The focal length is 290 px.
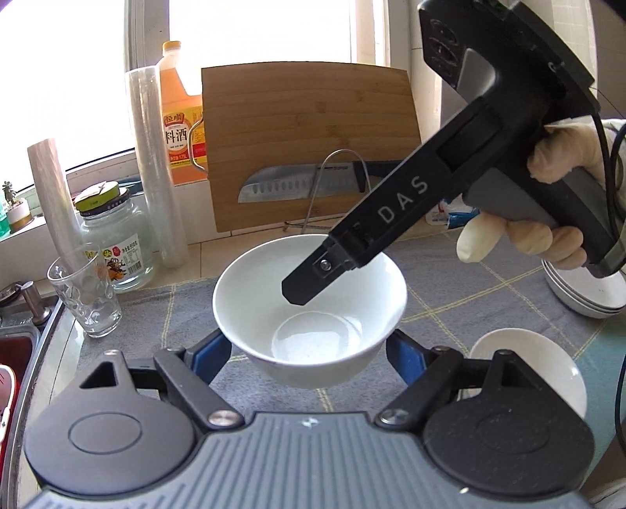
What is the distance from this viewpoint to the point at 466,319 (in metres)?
0.303

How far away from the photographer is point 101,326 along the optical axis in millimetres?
284

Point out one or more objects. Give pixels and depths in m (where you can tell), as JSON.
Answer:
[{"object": "knife", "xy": [301, 186], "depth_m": 0.401}, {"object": "grey cloth", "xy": [450, 298], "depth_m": 0.337}, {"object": "glass jar", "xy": [114, 242]}, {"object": "orange bottle", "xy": [182, 118], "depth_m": 0.377}, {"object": "drinking glass", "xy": [84, 298]}, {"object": "small white bowl", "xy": [547, 359], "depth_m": 0.169}]

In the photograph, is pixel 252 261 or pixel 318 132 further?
pixel 318 132

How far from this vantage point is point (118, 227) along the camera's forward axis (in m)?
0.326

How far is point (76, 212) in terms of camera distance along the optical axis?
317mm

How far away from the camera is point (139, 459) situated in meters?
0.041

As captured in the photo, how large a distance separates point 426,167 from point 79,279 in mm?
330

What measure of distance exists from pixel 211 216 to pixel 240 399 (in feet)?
1.057

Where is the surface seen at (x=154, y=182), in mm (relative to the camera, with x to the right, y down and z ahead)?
(-214, -111, 350)

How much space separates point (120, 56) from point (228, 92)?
1.037 feet

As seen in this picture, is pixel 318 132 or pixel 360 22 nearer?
pixel 318 132

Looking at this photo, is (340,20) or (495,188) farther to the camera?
(340,20)

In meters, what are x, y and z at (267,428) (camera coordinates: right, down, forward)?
(-0.009, 0.035, 0.055)

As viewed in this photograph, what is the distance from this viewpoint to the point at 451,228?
494mm

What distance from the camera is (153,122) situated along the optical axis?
31.3 centimetres

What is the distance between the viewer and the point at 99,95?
16.27 inches

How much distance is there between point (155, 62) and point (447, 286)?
615mm
